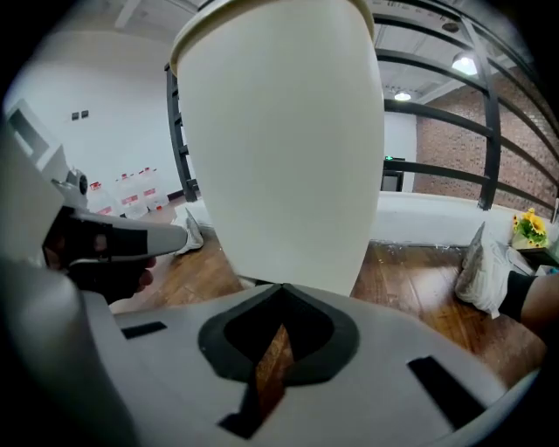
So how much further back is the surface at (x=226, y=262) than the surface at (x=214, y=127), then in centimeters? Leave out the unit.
23.8

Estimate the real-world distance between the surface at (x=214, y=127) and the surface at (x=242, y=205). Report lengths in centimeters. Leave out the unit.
7.8

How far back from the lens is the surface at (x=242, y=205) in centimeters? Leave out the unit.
11.8

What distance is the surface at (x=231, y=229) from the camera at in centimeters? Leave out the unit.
13.6

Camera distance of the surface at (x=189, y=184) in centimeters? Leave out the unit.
62.8

